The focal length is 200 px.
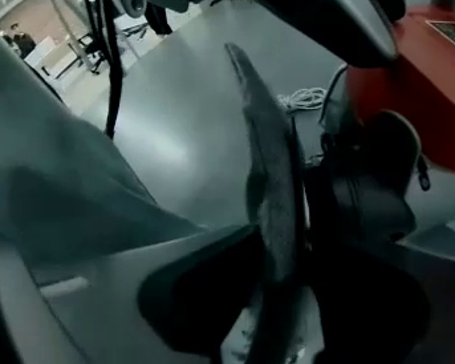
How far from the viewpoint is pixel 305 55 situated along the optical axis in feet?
2.748

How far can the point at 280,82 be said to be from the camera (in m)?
0.831

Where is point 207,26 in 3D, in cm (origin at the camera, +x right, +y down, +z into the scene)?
(-28.6, -144.7, 160.4)

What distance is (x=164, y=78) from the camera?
4.478ft

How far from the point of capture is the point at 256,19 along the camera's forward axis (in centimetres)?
129.1

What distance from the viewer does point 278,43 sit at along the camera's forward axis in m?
0.994

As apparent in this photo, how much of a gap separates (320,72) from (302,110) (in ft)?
0.878

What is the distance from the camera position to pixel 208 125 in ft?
2.965

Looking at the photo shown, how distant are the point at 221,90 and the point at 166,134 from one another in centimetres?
35.3

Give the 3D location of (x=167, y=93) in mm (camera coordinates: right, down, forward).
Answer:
(-399, -530, 1218)

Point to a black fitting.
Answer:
(367, 172)

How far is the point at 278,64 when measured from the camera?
35.31 inches

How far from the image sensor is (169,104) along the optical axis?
1147 mm
